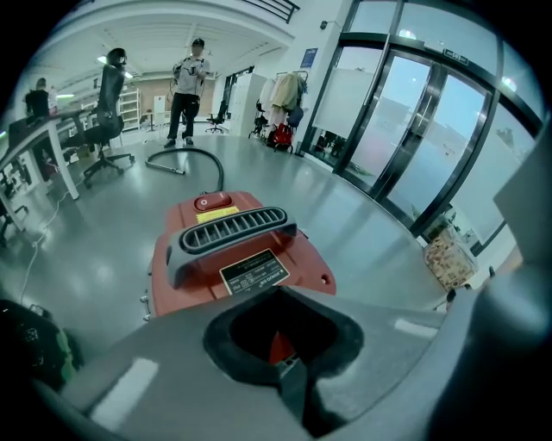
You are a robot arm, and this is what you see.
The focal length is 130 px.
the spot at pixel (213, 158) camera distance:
128 centimeters.
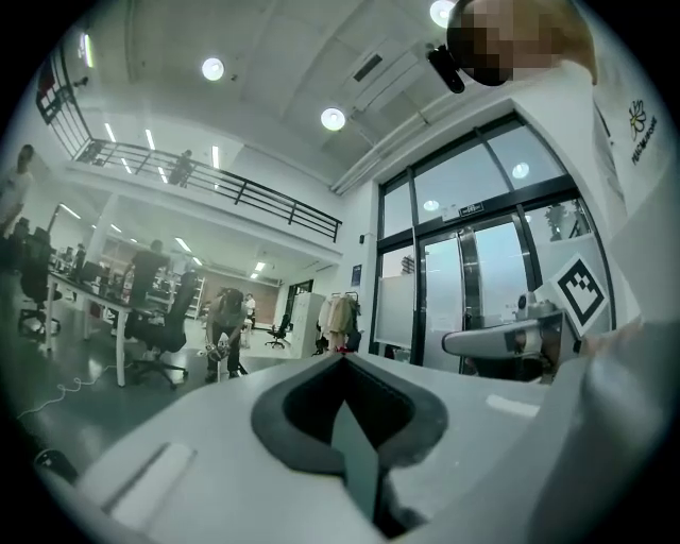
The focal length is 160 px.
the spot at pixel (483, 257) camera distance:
162 centimeters.
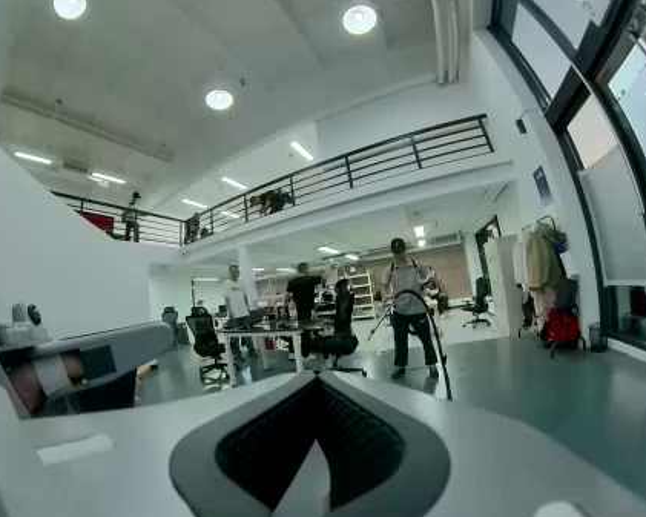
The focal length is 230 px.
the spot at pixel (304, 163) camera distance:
704 centimeters.
